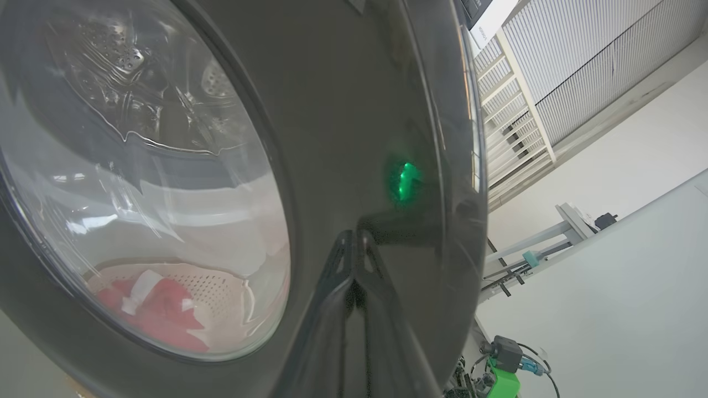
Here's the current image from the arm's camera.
Q1. For this image, determine the depth of the spot at pixel 501,58. [centimeters] A rough figure will do. Just the number.
A1. 128

